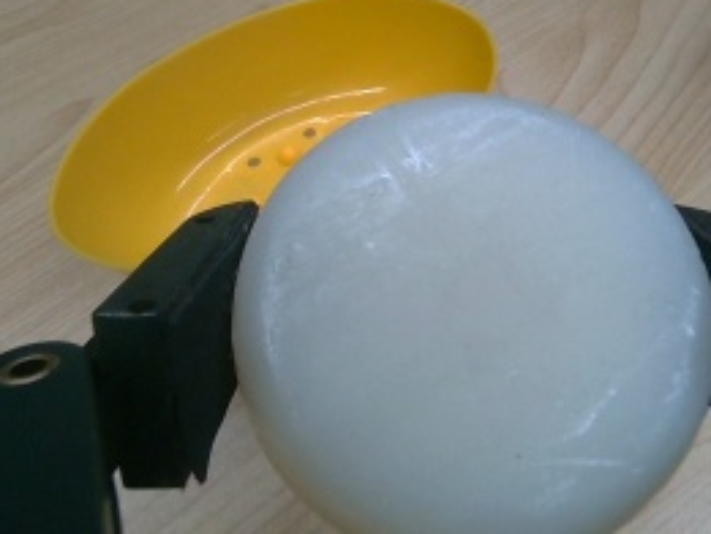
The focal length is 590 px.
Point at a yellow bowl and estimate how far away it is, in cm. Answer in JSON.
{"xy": [273, 102], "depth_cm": 18.9}
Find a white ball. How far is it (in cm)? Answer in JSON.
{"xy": [472, 306], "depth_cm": 7.1}
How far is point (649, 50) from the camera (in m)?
0.253
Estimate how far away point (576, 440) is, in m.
0.066
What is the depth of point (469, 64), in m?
0.179
